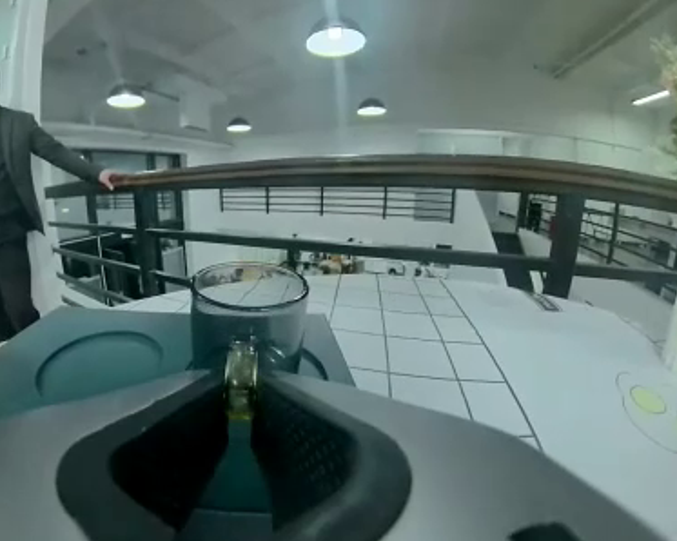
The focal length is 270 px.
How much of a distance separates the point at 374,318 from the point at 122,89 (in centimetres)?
393.3

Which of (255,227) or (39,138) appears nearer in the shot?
(39,138)

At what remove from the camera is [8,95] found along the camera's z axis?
1.647ft

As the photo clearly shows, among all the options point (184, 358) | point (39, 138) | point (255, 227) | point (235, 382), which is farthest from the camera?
point (255, 227)

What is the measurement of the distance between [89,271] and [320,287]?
19.397 feet

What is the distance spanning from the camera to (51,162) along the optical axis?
674mm

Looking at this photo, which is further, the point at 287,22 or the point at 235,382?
the point at 287,22

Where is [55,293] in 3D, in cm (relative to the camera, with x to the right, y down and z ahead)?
(-144.4, 17.1, 93.8)

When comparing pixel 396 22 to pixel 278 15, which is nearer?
pixel 278 15

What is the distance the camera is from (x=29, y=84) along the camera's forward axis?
57.0 cm

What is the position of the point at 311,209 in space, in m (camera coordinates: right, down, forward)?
(-0.583, -1.387, 6.213)

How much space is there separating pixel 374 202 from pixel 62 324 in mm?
6038

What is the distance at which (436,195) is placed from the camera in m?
5.583

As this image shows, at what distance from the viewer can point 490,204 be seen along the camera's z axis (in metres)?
5.463

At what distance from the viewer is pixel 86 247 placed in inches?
150.38

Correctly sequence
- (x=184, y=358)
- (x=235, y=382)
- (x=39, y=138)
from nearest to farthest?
(x=235, y=382), (x=184, y=358), (x=39, y=138)

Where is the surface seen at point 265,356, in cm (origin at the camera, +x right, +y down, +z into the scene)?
(-2.9, 3.8, 11.3)

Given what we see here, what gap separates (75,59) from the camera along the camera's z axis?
1.925 m

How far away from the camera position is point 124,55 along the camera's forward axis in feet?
7.755

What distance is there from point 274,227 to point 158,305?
6.295 m

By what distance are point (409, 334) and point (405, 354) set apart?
0.043 m

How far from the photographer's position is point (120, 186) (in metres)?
0.807
